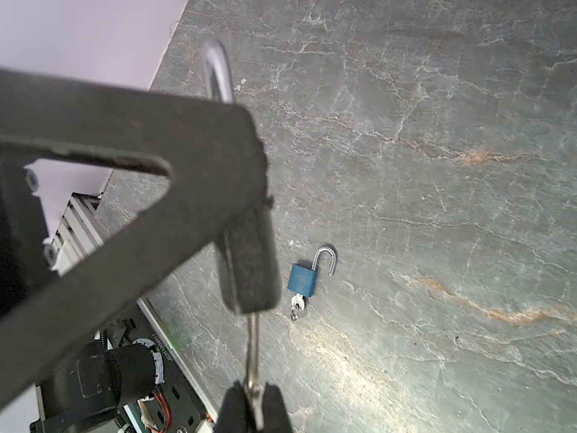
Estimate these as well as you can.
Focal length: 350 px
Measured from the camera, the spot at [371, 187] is 12.9 inches away.
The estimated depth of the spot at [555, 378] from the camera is 10.2 inches.
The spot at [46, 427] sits 11.6 inches from the camera.
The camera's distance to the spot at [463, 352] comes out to 11.2 inches.
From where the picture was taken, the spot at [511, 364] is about 10.7 inches away.
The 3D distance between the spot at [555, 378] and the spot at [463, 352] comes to 2.1 inches.
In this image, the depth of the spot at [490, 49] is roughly 11.5 inches.
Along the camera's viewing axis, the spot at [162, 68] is 19.3 inches out.
